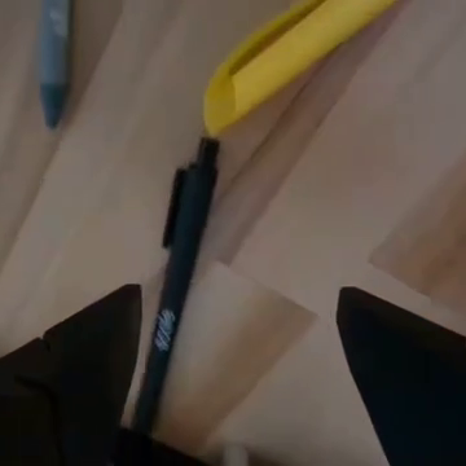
Would the yellow marker located at x=291, y=51 have a bigger row number than the black pen located at x=177, y=288 in an image array where row 0 is the top? Format: JSON -> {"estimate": "no"}
Would light from a torch held at the black pen located at x=177, y=288 have to travel right or left across the picture to reach the yellow marker located at x=291, y=51? Format: JSON -> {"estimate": "right"}
Of the yellow marker located at x=291, y=51 or the black pen located at x=177, y=288, which would a left-moving sweep hit last? Format: JSON -> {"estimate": "the black pen"}
